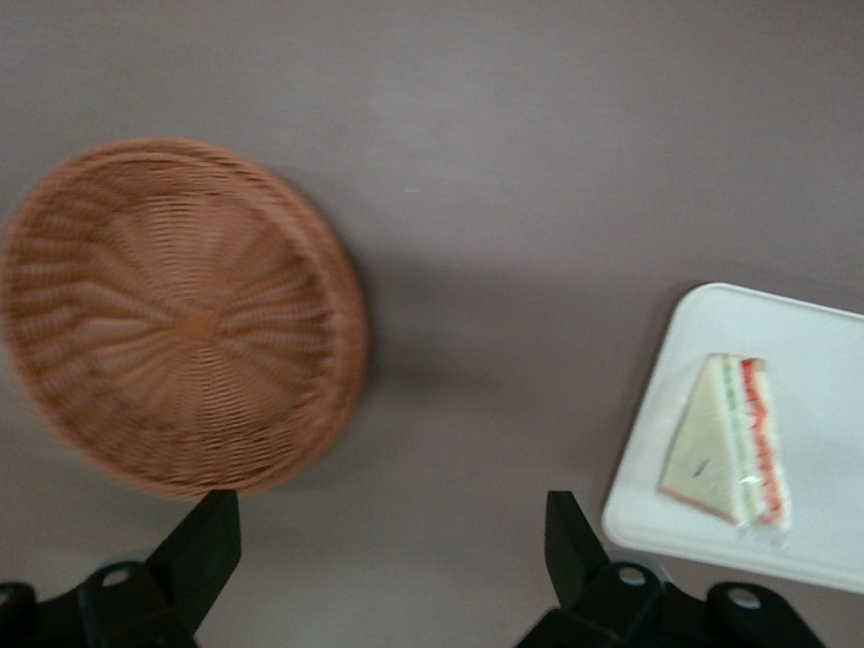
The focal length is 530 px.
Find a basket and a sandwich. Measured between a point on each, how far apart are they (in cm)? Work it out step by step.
Basket: at (177, 317), depth ≈ 44.5 cm
Sandwich: at (729, 442), depth ≈ 41.8 cm
Difference across the image ≈ 46.8 cm
Depth difference = 44.5 − 41.8 = 2.7 cm
Total distance = √(difference across the image² + depth difference²) = √(46.8² + 2.7²) = 46.9 cm
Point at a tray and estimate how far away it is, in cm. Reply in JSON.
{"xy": [825, 353], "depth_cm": 46.3}
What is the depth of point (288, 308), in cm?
44.1
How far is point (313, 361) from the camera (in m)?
0.453
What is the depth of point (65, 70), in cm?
40.9
